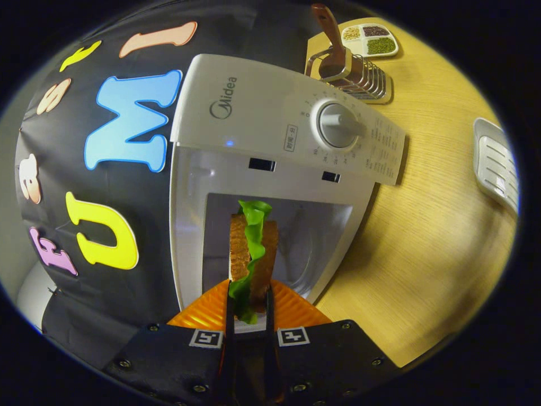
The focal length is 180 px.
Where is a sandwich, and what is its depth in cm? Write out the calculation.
Pixel: (253, 232)
Edge pixels: (228, 261), (274, 263)
Size in pixels = √((274 - 228)² + (263 - 261)²) = 46 px
Physical size ≈ 3.0 cm
Distance from the camera = focal length · physical size / size in pixels = 180 · 3.0 / 46 = 11.7 cm
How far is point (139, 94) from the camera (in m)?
0.309
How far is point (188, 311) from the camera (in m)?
0.081
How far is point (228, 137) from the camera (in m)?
0.098
